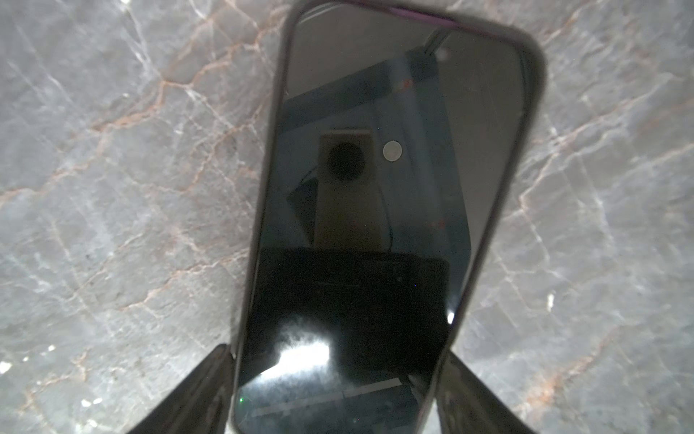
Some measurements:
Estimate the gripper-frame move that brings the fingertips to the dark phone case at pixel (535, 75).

Right 62 mm, up 91 mm, forward 25 mm.

